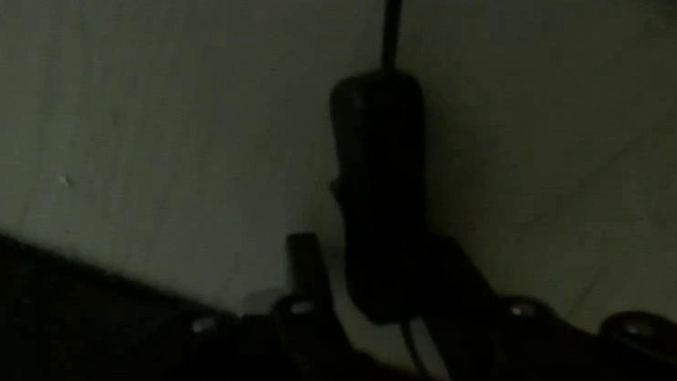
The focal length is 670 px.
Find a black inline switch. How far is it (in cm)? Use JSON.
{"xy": [376, 101], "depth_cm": 14.3}
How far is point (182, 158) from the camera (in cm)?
16.4
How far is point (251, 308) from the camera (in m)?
0.170
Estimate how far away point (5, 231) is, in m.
0.173
